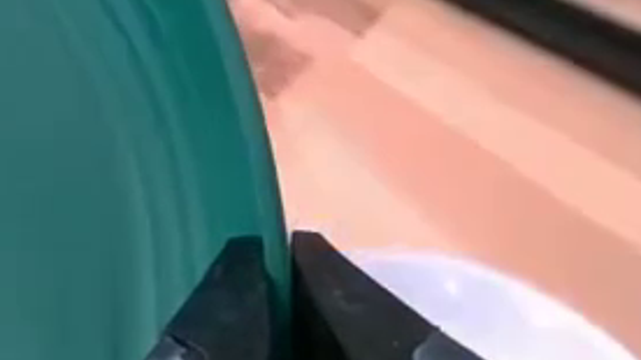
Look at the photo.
Operator: Give me the range from the camera to pixel (539, 356). In centimetres, please. Tell me briefly.
Robot: That's 27.3 centimetres.
Operator: From the camera, how far is pixel (461, 235), in centimetres? Tell me briefly.
Robot: Pixel (461, 235) sits about 33.4 centimetres away.
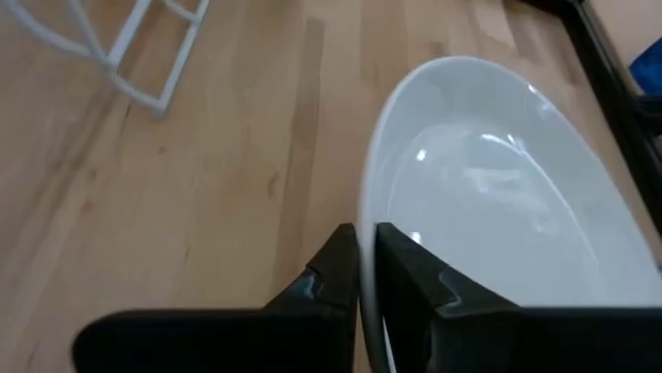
Operator: Give me the range from the camera to pixel (60, 59). In centimetres, please. Tell me briefly.
Robot: That's 17.2 centimetres.
Operator: From the camera, how far is pixel (385, 223), in centimetres? Tell me briefly.
Robot: Pixel (385, 223) sits about 10.4 centimetres away.
